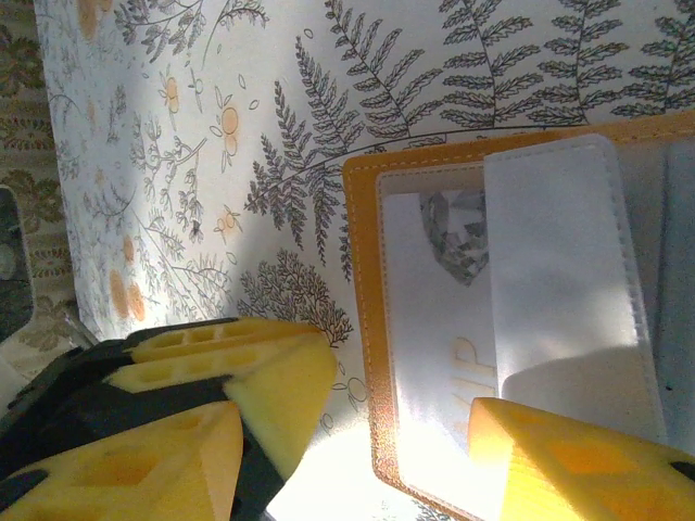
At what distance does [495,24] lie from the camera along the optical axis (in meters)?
0.096

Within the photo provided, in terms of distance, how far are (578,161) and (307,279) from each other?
4.14 inches

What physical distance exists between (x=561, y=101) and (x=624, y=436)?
6.6cm

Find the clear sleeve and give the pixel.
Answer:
(564, 261)

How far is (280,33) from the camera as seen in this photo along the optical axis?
14.8cm

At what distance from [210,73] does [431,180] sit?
0.131 meters

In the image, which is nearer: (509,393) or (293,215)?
(509,393)

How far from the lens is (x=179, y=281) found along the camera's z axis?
245mm

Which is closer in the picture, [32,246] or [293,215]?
[293,215]

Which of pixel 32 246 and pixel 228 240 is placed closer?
pixel 228 240

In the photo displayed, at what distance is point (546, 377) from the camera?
0.280 ft

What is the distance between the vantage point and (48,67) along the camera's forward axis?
36.9cm

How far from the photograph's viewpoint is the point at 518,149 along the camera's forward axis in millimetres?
83

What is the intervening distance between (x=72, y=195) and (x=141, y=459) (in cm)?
39.4

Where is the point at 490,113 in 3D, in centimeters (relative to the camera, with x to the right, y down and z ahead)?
(3.3, -3.5, 10.0)

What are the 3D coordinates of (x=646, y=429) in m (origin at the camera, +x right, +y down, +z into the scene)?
(0.052, 0.030, 0.073)

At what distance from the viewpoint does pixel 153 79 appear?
22.6 centimetres

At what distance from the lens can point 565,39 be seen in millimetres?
86
